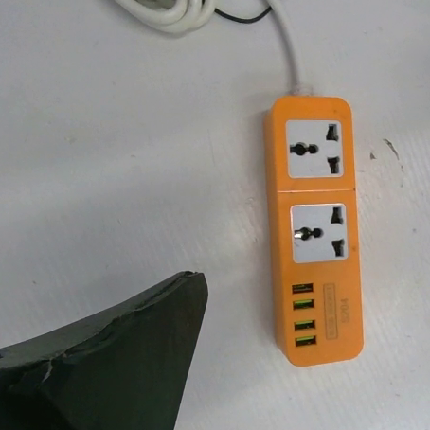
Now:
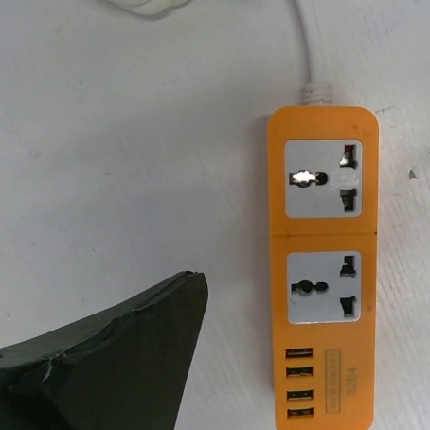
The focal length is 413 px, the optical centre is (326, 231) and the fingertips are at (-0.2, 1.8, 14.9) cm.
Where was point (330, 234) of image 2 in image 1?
[322, 190]
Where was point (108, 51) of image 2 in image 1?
[138, 60]
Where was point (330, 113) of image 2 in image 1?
[317, 101]
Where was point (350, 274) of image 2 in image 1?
[338, 221]
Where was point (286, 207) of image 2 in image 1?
[288, 170]
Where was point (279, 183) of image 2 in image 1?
[283, 151]
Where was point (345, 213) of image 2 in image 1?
[332, 174]
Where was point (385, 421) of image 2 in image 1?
[372, 347]
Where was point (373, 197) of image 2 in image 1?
[351, 163]
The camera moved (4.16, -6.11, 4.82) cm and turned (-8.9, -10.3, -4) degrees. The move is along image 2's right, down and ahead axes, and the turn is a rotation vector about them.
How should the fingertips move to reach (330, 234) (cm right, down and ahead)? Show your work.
In image 1: (322, 190)
Lens distortion: small
With the camera's turn undone = (322, 190) rotated by (8.9, 10.3, 4) degrees = (403, 125)
Parallax in y = 125 - 234 = -109 px
Pixels from centre = 125 - 231 = -106 px
Depth = (focal length × move down - pixels from centre × move ahead) / parallax = (413 × (-6.11) - (-106) × 4.82) / (-109) = (-2523.43 - (-510.92)) / (-109) = -2012.51 / (-109) = 18.5 cm
Right of the camera = (x - centre x) × depth / focal length = (330 - 326) × 18.5 / 413 = 0.2 cm
Down from the camera = (y - centre y) × depth / focal length = (234 - 231) × 18.5 / 413 = 0.1 cm
Offset = (right, down, depth) - fingertips = (0.2, 0.1, 18.5) - (-0.2, 1.8, 14.9) = (0.4, -1.7, 3.6) cm
Would closing now pinch that exact spot? no
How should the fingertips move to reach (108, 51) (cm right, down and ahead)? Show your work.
In image 1: (138, 60)
Lens distortion: small
With the camera's turn undone = (138, 60) rotated by (8.9, 10.3, 4) degrees = (225, -18)
Parallax in x = 225 - 108 = 117 px
Pixels from centre = 225 - 326 = -101 px
Depth = (focal length × move right - pixels from centre × move ahead) / parallax = (413 × 4.16 - (-101) × 4.82) / 117 = (1718.08 - (-486.82)) / 117 = 2204.9 / 117 = 18.8 cm
Right of the camera ≈ -10.0 cm
Down from the camera ≈ -8.4 cm
Offset = (right, down, depth) - fingertips = (-10.0, -8.4, 18.8) - (-0.2, 1.8, 14.9) = (-9.8, -10.2, 3.9) cm
Would closing now pinch that exact spot? no
